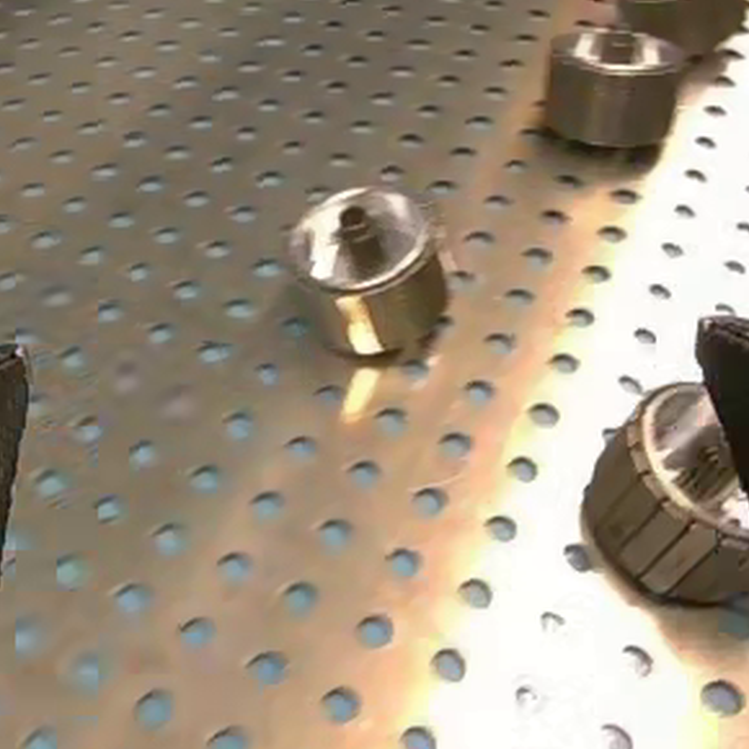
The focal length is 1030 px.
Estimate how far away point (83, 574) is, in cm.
19.8
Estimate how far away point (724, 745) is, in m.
0.171
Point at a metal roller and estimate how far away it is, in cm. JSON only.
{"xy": [610, 96], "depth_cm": 26.4}
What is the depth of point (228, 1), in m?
0.335
